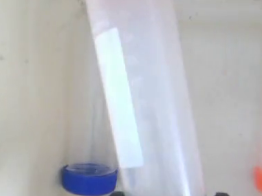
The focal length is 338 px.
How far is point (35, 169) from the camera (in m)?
0.190
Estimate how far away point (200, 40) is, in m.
0.213
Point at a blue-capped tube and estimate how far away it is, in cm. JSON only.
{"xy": [90, 177], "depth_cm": 20.4}
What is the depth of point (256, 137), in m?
0.218
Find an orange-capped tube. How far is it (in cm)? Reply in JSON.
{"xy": [152, 114], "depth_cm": 10.7}
